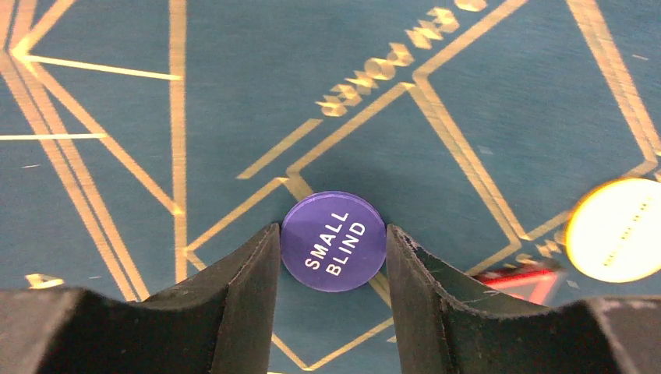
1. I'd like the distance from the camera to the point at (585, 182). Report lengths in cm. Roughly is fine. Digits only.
14
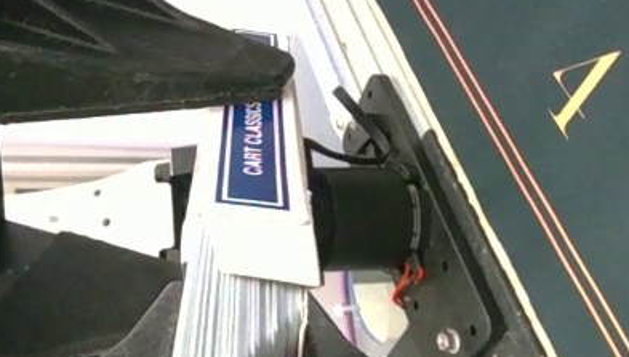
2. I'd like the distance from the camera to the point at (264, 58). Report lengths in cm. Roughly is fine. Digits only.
15
